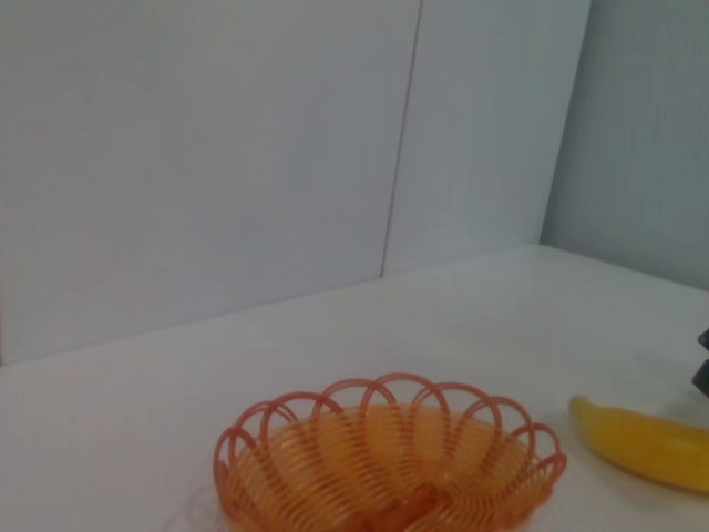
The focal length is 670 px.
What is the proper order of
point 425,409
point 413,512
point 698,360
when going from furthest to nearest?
point 698,360
point 425,409
point 413,512

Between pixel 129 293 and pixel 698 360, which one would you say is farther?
pixel 698 360

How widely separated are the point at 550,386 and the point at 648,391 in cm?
8.0

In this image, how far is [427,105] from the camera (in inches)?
27.29

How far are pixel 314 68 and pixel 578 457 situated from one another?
0.359 meters

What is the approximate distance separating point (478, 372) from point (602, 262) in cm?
47.3

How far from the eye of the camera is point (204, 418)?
415 millimetres

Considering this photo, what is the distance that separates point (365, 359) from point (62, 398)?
0.217 m

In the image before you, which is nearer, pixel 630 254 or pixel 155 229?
pixel 155 229

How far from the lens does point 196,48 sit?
1.558 ft

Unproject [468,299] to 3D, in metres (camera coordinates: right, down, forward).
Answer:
(0.125, 0.032, 0.698)

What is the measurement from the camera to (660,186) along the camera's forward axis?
2.902 feet

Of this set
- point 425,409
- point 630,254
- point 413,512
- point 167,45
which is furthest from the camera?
point 630,254

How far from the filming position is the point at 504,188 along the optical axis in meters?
0.873

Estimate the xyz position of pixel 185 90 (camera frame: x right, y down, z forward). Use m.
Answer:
(-0.114, -0.126, 0.479)

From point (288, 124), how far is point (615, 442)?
342 mm

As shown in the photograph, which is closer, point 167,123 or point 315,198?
point 167,123

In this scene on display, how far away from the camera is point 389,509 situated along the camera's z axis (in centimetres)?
33.1

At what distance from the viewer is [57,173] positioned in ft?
1.415

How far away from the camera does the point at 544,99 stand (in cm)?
87.6

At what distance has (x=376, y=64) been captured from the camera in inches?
24.28

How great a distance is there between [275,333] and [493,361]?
0.588 feet

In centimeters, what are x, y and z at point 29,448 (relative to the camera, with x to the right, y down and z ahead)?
(-17.1, 9.7, 36.8)
